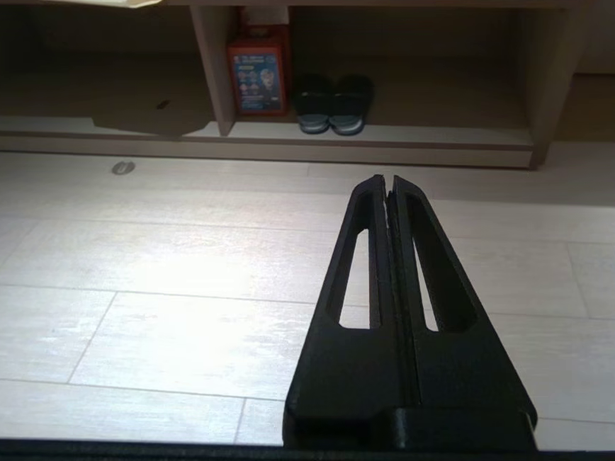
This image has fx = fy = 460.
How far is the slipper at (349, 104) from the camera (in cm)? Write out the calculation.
Physical span ≈ 9.7 cm
Edge pixels: (333, 101), (369, 108)
Span in the image = √((369 − 333)² + (108 − 101)²) = 37 px
Depth = focal length × physical span ÷ span in the image = 460 × 9.7 ÷ 37 = 120.6 cm
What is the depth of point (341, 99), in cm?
124.9
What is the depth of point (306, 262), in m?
0.98
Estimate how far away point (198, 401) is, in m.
0.76
